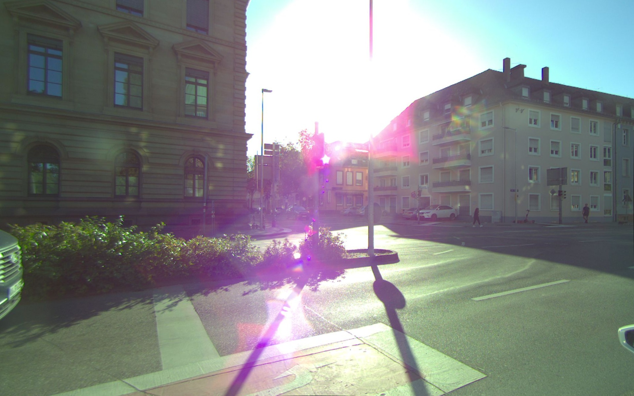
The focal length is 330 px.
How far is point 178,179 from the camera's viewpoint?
18345 millimetres

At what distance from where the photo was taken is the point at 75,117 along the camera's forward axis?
1592cm

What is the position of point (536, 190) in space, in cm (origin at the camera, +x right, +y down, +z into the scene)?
(2173, -99, 3253)

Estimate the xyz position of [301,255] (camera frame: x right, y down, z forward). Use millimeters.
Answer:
(-460, 1389, 8542)

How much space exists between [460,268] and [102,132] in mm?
17551

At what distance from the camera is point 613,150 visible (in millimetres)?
37465

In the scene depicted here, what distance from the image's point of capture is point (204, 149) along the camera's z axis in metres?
19.2

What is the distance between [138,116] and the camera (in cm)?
1744

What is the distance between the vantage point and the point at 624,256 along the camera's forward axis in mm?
9263

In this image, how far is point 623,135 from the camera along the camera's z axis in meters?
38.2

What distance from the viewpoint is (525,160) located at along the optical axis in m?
32.0

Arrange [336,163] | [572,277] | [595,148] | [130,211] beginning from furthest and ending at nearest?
[336,163]
[595,148]
[130,211]
[572,277]

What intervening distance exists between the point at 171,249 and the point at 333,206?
50.2 m

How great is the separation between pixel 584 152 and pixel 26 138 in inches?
1863

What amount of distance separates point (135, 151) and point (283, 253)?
14136 mm

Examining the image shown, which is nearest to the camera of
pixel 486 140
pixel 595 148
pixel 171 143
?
pixel 171 143

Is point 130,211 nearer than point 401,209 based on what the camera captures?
Yes

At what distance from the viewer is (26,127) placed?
15.0 metres

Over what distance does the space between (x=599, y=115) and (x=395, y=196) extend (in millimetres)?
24181

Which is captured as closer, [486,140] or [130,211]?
[130,211]

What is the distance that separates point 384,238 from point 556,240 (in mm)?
7050

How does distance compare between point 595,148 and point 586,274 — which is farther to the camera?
point 595,148

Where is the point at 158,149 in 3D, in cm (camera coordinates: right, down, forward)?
(-882, -266, 1786)
